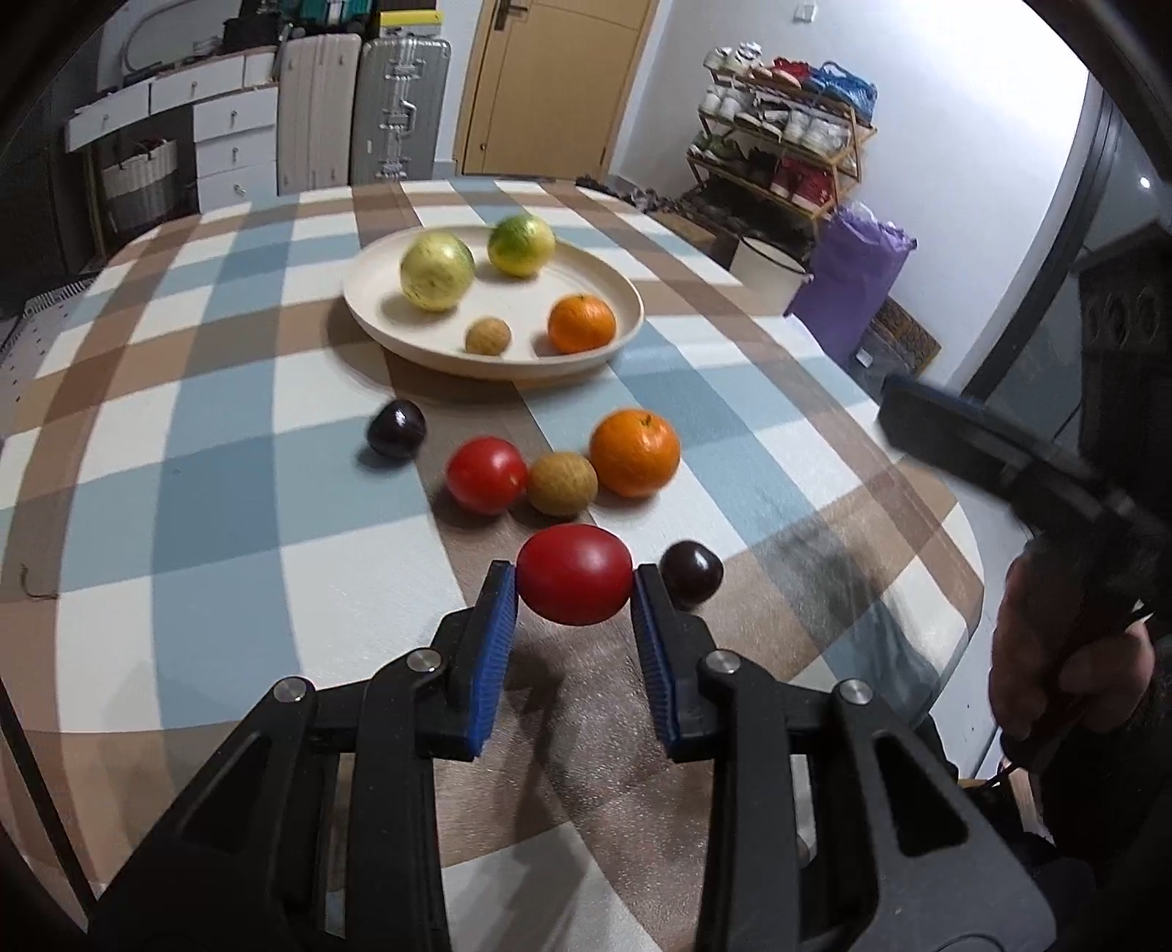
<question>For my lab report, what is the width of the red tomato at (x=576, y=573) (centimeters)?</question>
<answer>3.1 cm</answer>
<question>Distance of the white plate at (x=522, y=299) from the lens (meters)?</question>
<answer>0.305 m</answer>
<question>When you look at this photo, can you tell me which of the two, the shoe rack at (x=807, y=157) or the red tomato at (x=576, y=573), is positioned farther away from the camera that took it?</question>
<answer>The shoe rack</answer>
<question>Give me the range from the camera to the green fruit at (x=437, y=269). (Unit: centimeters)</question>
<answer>23.7 cm</answer>
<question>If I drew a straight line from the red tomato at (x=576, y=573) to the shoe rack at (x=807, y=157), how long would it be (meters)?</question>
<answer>1.669 m</answer>
